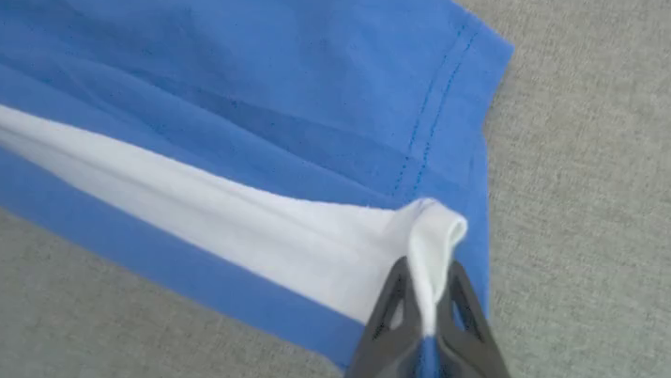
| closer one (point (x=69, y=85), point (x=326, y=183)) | point (x=326, y=183) |
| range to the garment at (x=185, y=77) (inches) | 7.2 |
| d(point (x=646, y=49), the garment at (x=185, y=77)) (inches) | 6.8 |
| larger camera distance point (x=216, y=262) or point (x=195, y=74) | point (x=195, y=74) |
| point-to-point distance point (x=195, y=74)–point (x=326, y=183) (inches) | 2.7 |
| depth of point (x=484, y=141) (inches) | 6.3 |
